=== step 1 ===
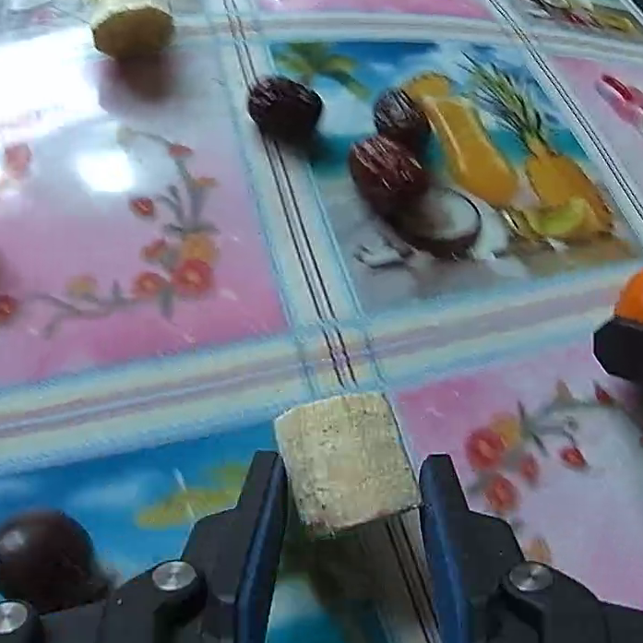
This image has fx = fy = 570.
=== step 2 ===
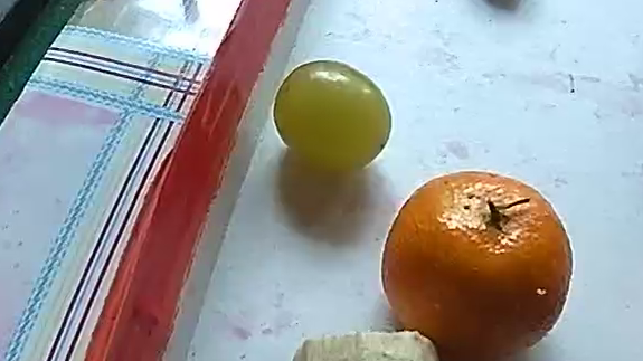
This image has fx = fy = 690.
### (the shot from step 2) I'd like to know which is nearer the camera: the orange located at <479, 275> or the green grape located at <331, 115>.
orange

